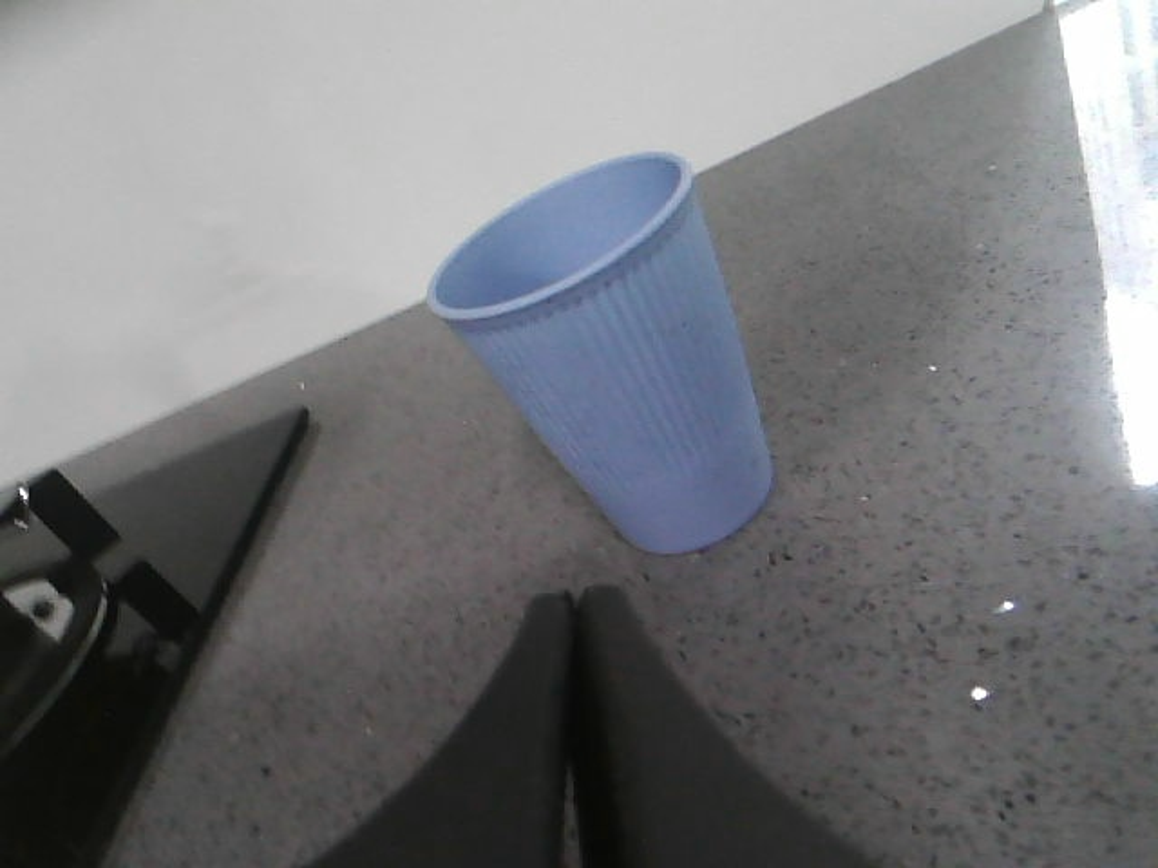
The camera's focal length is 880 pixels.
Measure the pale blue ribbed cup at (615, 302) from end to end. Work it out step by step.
Real size ≈ 12.1 cm
Opposite edges: (527, 198), (770, 486)
Apparent size = √((770 - 527)² + (486 - 198)²) = 377 px
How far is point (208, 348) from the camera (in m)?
0.607
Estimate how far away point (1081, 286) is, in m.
0.301
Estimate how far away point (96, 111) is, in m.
0.528
